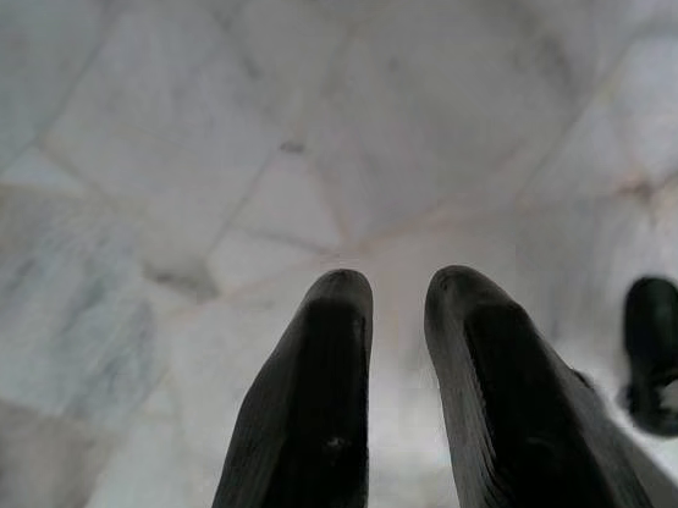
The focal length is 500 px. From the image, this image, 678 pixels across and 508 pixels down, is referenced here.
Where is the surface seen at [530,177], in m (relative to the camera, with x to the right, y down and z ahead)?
(0.255, -0.101, 0.653)

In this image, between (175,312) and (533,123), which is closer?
(533,123)

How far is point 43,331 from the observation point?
869 millimetres

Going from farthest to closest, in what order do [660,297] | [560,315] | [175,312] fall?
1. [175,312]
2. [560,315]
3. [660,297]

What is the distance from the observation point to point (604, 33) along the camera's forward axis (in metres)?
0.637

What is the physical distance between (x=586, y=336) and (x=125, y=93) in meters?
0.816

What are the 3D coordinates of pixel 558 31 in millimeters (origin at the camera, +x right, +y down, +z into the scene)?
(293, -298, 649)

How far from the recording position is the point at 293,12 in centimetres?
78.9

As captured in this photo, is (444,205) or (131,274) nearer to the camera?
(444,205)

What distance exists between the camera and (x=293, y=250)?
728 mm

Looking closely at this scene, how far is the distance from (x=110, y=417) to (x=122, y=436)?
0.124 feet

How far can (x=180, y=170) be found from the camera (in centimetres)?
81.6

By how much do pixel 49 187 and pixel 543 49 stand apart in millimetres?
822

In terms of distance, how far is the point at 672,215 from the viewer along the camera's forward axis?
618 millimetres

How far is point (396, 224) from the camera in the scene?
690mm

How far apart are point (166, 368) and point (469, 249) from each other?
1.632 feet

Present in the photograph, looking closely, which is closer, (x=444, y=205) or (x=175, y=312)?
(x=444, y=205)

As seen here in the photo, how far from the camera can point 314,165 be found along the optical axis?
725 millimetres

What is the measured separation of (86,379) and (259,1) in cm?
68.1

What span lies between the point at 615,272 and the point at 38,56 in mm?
993

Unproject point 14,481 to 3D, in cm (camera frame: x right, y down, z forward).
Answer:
(-56.2, 39.5, 89.3)

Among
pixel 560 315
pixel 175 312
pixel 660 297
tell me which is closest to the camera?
pixel 660 297

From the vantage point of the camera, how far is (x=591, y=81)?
639 millimetres
